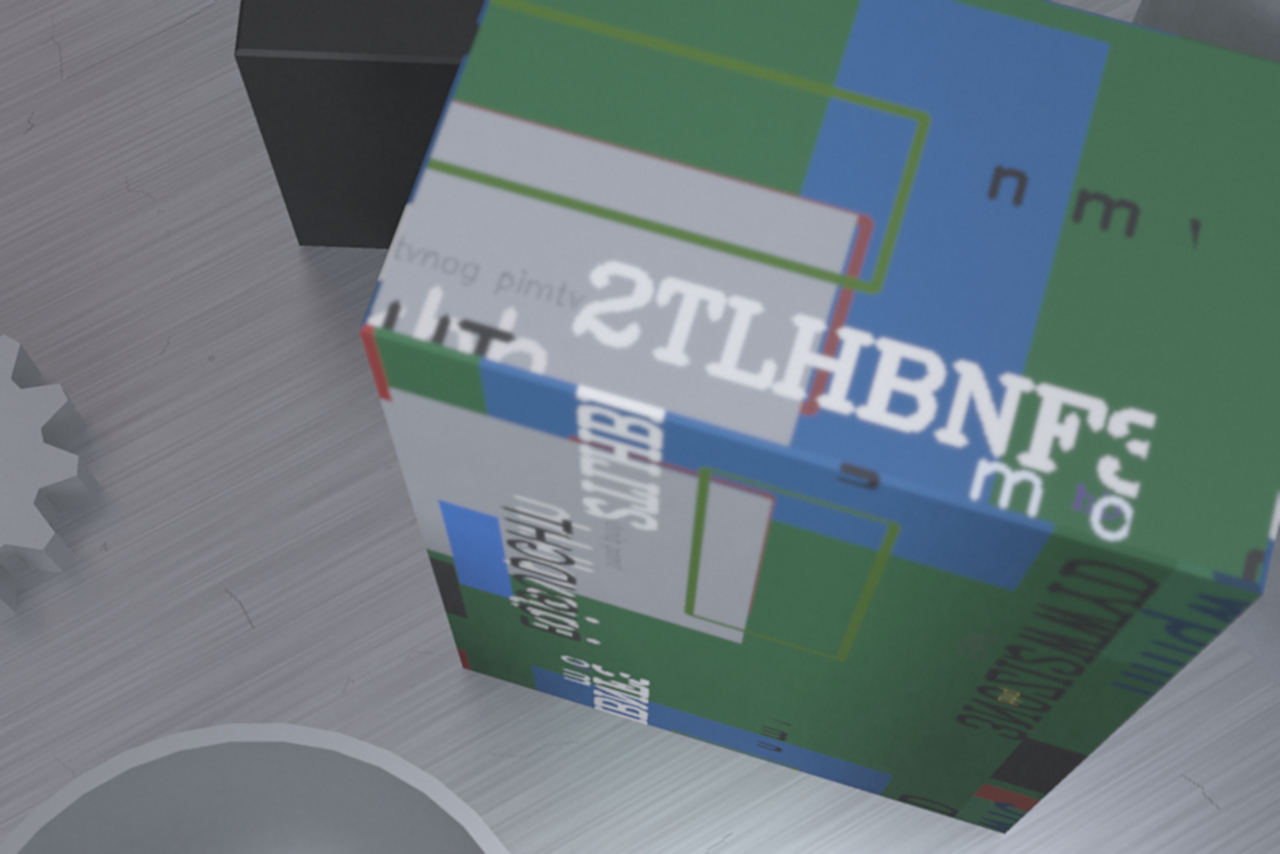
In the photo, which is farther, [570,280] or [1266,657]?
[1266,657]

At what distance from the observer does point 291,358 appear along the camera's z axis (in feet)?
1.338

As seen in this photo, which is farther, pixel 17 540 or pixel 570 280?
pixel 17 540

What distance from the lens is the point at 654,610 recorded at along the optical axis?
308mm

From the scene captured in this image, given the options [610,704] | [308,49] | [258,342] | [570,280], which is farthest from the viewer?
[258,342]

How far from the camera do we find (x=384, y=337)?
0.769ft

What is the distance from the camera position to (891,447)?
0.230 meters

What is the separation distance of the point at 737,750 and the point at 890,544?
141 mm

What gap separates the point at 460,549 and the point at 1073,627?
9.5 cm

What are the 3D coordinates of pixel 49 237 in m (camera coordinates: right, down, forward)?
(-0.116, -0.037, 0.416)

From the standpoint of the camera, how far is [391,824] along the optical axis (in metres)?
0.357

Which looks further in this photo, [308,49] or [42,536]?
[42,536]

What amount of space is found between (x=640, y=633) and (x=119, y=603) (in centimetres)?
11.8

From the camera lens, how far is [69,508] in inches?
15.61

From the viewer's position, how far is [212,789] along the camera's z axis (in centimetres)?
35.6

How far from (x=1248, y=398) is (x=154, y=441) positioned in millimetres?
233

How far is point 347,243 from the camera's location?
0.413m

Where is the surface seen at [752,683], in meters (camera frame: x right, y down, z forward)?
(0.018, 0.040, 0.331)

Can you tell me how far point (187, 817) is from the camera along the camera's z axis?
1.178 feet

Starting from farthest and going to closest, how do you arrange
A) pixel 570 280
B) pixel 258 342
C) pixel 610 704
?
1. pixel 258 342
2. pixel 610 704
3. pixel 570 280

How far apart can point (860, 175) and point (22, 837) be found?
18.5cm

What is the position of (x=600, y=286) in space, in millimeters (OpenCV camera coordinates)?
(-4, -16, 236)

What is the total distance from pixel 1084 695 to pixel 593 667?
9.9cm
